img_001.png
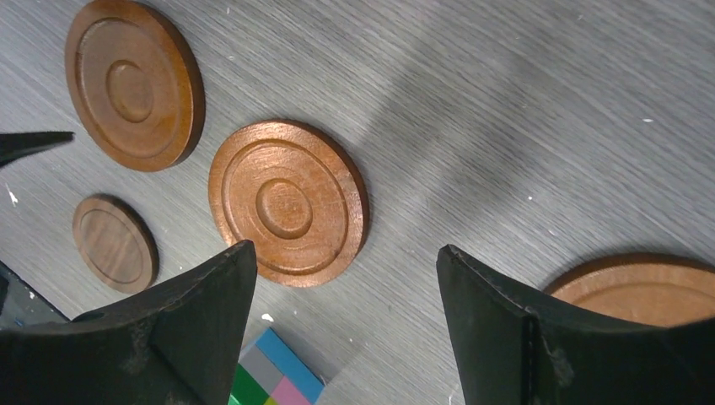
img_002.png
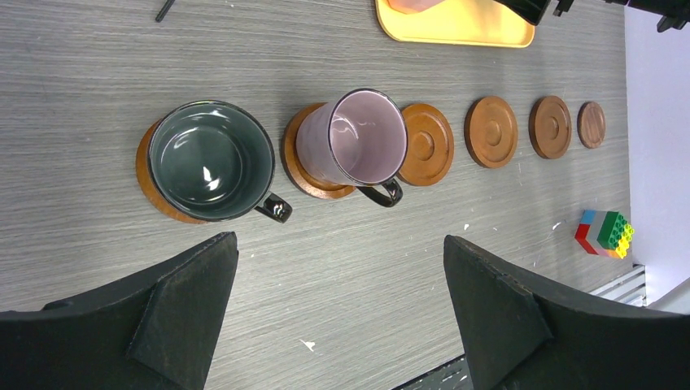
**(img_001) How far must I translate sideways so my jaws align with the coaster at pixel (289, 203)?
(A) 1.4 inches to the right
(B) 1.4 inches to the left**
(B)

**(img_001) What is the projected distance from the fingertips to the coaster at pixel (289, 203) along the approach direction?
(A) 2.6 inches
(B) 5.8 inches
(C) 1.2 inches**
(A)

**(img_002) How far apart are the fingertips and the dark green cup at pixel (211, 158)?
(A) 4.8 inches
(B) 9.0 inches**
(B)

